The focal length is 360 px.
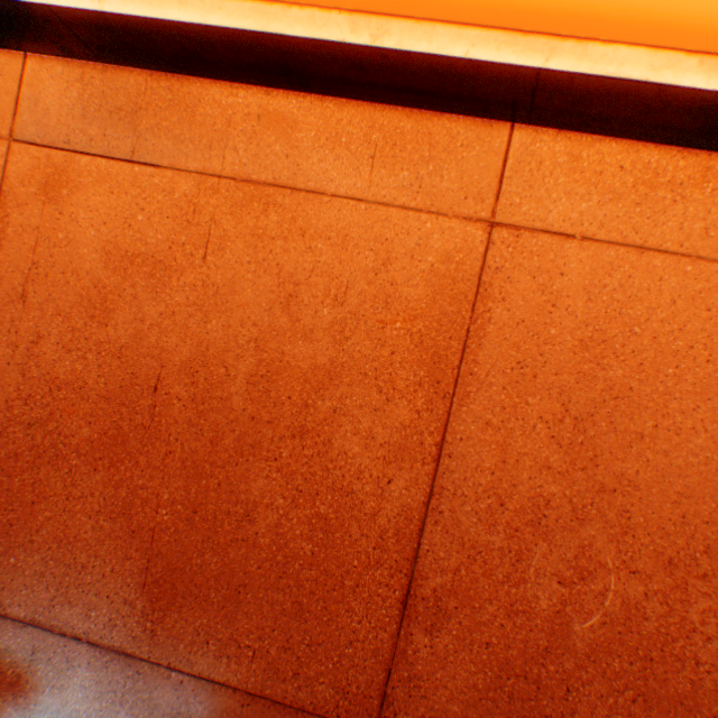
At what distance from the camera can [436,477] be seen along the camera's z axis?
101 centimetres

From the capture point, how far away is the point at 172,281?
1.09 m

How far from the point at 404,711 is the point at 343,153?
161 centimetres

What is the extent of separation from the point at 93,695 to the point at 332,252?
5.09 ft

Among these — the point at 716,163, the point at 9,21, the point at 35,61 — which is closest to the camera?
the point at 716,163

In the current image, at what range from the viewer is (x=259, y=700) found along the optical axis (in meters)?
1.07

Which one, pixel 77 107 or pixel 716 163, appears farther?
pixel 77 107

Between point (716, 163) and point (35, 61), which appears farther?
point (35, 61)

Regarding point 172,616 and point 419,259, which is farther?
point 172,616

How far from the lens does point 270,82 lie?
102cm

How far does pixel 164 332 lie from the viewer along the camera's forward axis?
110 cm

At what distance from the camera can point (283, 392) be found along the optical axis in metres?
1.06

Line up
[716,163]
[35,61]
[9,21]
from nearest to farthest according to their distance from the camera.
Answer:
[716,163], [9,21], [35,61]

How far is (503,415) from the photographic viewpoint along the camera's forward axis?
3.27ft

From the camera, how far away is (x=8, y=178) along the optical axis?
1.15 m

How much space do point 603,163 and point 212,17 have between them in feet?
3.50

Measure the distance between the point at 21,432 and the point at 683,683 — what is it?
2.04 m

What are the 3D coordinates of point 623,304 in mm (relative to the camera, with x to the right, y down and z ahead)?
(710, -146, 965)

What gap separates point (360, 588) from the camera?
104 cm

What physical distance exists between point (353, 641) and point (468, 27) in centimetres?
161

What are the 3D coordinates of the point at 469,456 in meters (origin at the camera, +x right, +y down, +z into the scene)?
(0.31, 0.27, 1.00)

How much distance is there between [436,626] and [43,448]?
1316mm

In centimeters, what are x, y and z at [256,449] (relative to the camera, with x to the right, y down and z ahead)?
(-31, 27, 107)
